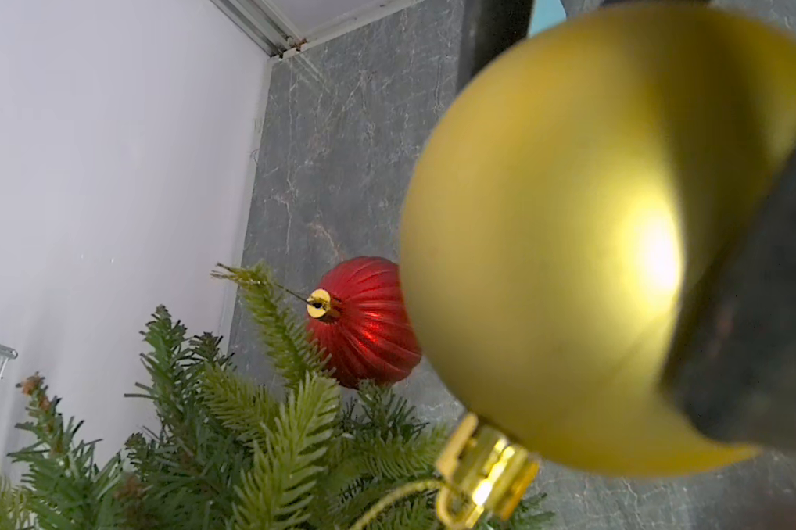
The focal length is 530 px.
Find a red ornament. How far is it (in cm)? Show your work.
Position in the image: (355, 306)
Opposite edges: (343, 262), (376, 382)
Size in the image = √((376 − 343)² + (382 − 262)²) = 124 px
True size ≈ 5.1 cm
Distance from the camera = focal length × true size ÷ size in the image = 530 × 5.1 ÷ 124 = 21.8 cm
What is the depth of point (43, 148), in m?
0.481
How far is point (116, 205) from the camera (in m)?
0.537
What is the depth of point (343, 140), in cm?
57.2
